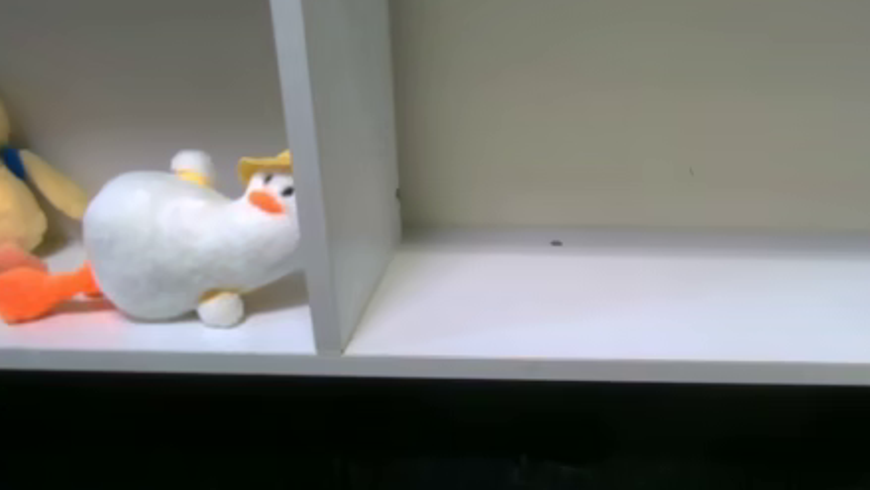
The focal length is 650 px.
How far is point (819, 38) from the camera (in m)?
0.41
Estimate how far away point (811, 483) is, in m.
0.37
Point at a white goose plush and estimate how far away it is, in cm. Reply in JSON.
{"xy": [187, 245], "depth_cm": 31.8}
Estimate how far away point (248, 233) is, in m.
0.32
